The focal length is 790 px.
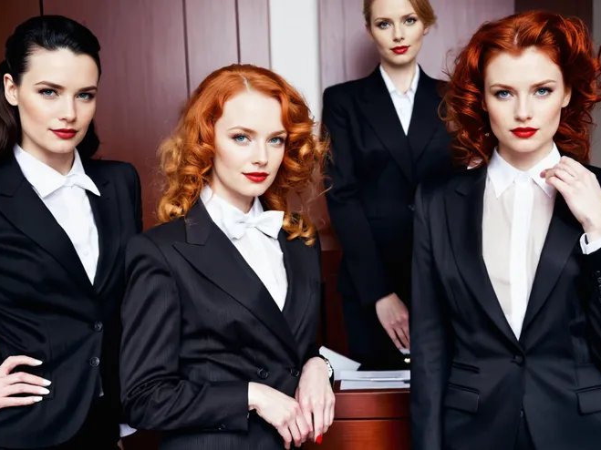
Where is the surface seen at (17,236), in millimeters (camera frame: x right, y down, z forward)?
(-727, 29, 2028)

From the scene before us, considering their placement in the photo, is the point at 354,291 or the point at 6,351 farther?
the point at 354,291

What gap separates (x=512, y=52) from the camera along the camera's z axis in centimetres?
187

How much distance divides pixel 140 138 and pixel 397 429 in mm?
2221

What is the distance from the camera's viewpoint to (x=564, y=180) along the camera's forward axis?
1.82 meters

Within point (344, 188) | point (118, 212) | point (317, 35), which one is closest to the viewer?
point (118, 212)

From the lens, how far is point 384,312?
112 inches

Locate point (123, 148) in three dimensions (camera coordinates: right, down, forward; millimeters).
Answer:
(-870, -374, 3877)

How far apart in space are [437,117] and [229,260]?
1377mm

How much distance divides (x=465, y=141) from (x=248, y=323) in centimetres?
76

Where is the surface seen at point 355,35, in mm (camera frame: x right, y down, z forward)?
(255, -882, 3676)

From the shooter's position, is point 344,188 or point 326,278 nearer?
point 344,188

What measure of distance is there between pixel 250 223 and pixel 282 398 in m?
0.44

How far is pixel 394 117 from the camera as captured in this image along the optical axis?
294 cm

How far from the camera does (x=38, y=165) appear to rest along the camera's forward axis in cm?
213

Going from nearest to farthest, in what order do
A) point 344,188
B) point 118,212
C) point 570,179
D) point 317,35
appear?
point 570,179, point 118,212, point 344,188, point 317,35

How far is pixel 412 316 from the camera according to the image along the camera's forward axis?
1.99m

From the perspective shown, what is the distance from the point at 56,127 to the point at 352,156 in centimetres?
122

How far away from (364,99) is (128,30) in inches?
57.0

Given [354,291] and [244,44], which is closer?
[354,291]

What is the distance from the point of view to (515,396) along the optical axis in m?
1.84

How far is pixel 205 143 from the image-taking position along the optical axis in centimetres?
193

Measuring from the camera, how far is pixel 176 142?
200 centimetres
